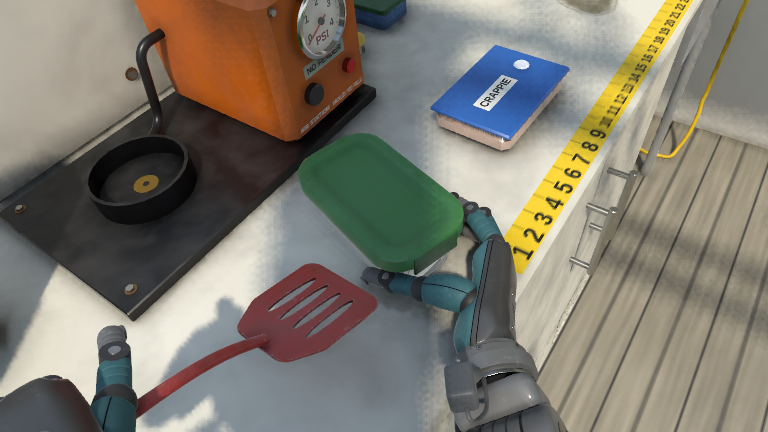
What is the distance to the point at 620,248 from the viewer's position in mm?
1595

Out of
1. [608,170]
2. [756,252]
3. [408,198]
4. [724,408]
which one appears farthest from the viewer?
[756,252]

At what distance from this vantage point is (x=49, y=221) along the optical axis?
1.912ft

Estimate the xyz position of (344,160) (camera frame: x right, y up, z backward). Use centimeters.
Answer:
(-4.0, 5.6, -53.8)

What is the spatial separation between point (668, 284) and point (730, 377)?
0.924 ft

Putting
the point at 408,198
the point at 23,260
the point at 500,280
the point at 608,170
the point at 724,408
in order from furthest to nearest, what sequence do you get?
the point at 724,408, the point at 608,170, the point at 23,260, the point at 408,198, the point at 500,280

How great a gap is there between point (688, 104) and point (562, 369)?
3.656ft

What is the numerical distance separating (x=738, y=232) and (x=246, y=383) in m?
1.644

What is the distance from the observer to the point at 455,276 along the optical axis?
43.9cm

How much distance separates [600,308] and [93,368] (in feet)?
4.314

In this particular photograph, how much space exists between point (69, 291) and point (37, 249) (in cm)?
8.1

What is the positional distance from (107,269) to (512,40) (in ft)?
1.977

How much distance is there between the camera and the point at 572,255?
2.871 feet

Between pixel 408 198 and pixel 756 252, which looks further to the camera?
pixel 756 252

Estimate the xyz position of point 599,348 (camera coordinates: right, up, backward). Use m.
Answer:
(0.562, -0.346, -1.394)

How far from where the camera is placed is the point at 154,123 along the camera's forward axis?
657 mm

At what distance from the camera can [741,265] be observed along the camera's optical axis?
5.002ft

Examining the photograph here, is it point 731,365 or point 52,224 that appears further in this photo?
point 731,365

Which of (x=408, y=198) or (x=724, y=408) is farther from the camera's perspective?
(x=724, y=408)

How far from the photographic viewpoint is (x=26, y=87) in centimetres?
60.0

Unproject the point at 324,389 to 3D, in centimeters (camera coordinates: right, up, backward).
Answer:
(-5.0, -14.6, -44.9)

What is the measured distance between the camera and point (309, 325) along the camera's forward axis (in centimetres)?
39.5

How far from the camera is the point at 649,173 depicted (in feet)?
5.852
